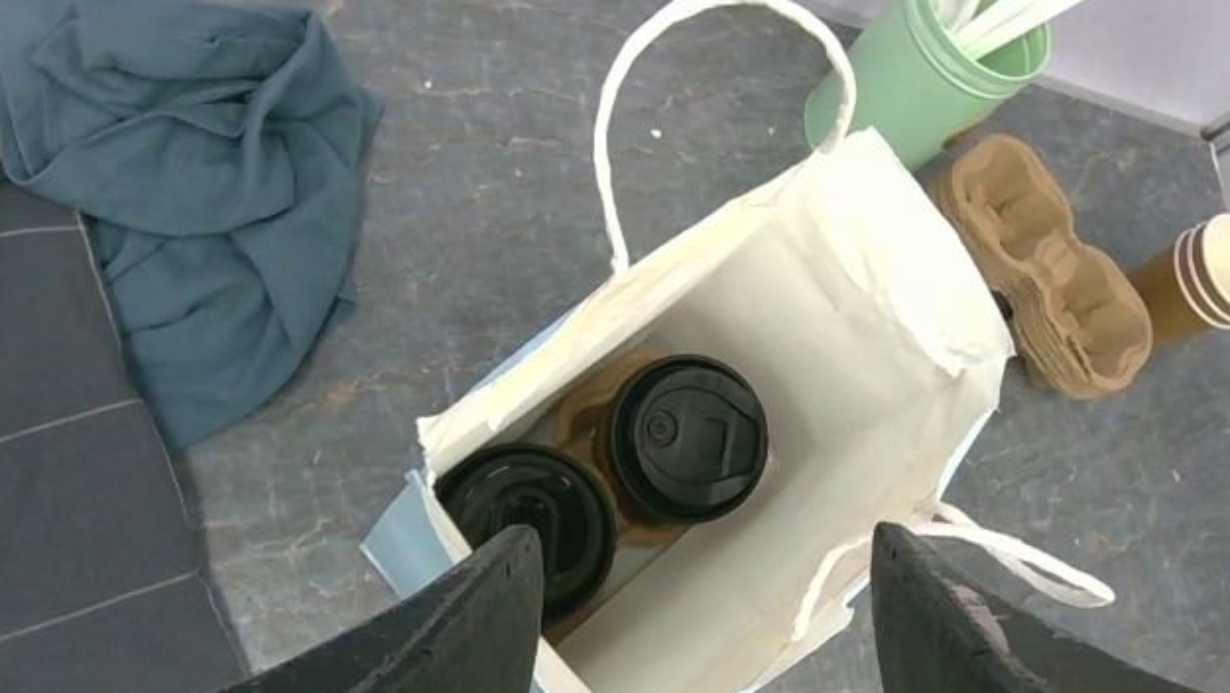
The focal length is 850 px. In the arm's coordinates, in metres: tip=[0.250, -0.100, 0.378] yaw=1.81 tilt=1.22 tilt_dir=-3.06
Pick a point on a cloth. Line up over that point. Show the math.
Cloth: at (182, 109)
Going straight down, the gripper lands at: (444, 655)
Offset right in the image ~ -0.158 m
Offset up in the image ~ 0.253 m
Image right, in the arm's axes = (cos(yaw), sin(yaw)) = (cos(1.81), sin(1.81)) = (-0.237, 0.972)
Image up, in the arm's axes = (-sin(yaw), cos(yaw)) = (-0.972, -0.237)
Move = offset right * image right + offset up * image up = -0.158 * (-0.237, 0.972) + 0.253 * (-0.972, -0.237) = (-0.208, -0.214) m
New position = tip + move = (0.250, -0.100) + (-0.208, -0.214) = (0.042, -0.314) m
Distance to move = sqrt((-0.208)**2 + (-0.214)**2) = 0.298 m
Lined up before moving (within 0.02 m)? 0.298 >= 0.02, so no
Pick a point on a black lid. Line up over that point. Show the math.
Black lid: at (685, 426)
Going straight down, the gripper lands at: (444, 655)
Offset right in the image ~ 0.095 m
Offset up in the image ~ 0.110 m
Image right, in the arm's axes = (cos(yaw), sin(yaw)) = (cos(1.81), sin(1.81)) = (-0.237, 0.972)
Image up, in the arm's axes = (-sin(yaw), cos(yaw)) = (-0.972, -0.237)
Move = offset right * image right + offset up * image up = 0.095 * (-0.237, 0.972) + 0.110 * (-0.972, -0.237) = (-0.129, 0.066) m
New position = tip + move = (0.250, -0.100) + (-0.129, 0.066) = (0.121, -0.034) m
Distance to move = sqrt((-0.129)**2 + 0.066**2) = 0.145 m
Lined up before moving (within 0.02 m)? 0.145 >= 0.02, so no
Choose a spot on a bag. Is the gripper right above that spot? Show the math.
Bag: at (819, 286)
Going straight down, the gripper lands at: (444, 655)
Offset right in the image ~ 0.133 m
Offset up in the image ~ 0.161 m
Image right, in the arm's axes = (cos(yaw), sin(yaw)) = (cos(1.81), sin(1.81)) = (-0.237, 0.972)
Image up, in the arm's axes = (-sin(yaw), cos(yaw)) = (-0.972, -0.237)
Move = offset right * image right + offset up * image up = 0.133 * (-0.237, 0.972) + 0.161 * (-0.972, -0.237) = (-0.188, 0.091) m
New position = tip + move = (0.250, -0.100) + (-0.188, 0.091) = (0.062, -0.009) m
Distance to move = sqrt((-0.188)**2 + 0.091**2) = 0.209 m
Lined up (within 0.02 m)? 0.209 >= 0.02, so no
